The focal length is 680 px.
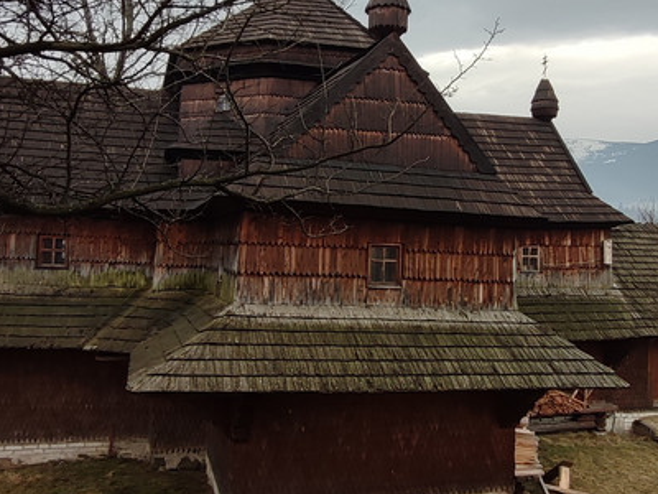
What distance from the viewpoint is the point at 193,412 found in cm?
1255

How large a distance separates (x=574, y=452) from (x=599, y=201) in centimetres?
569

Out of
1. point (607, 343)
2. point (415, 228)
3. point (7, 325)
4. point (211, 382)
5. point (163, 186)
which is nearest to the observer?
point (163, 186)

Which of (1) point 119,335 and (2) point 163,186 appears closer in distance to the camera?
(2) point 163,186

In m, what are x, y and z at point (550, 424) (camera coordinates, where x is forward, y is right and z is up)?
(15.20, 5.07, -4.03)

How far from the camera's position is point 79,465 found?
41.7 feet

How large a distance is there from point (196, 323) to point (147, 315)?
7.17 ft

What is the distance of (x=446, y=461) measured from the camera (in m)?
10.2

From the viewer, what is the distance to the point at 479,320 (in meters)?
10.3

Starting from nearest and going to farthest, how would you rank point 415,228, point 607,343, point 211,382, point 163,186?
1. point 163,186
2. point 211,382
3. point 415,228
4. point 607,343

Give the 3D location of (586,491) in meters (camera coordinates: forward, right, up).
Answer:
(11.27, 4.39, -4.15)

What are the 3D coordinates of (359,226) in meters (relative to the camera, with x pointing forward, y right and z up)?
(9.98, 0.47, 0.30)

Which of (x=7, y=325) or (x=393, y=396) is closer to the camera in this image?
(x=393, y=396)

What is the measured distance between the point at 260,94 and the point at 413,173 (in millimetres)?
4581

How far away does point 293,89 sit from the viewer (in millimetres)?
13628

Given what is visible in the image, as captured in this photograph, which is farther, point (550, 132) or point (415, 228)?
point (550, 132)

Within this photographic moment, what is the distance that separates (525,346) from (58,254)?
8507mm

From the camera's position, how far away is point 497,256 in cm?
1049

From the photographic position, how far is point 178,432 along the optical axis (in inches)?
500

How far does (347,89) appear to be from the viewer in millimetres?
10370

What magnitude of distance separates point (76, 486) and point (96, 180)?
5223 millimetres

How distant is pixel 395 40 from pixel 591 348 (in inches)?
330

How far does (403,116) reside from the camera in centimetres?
1060
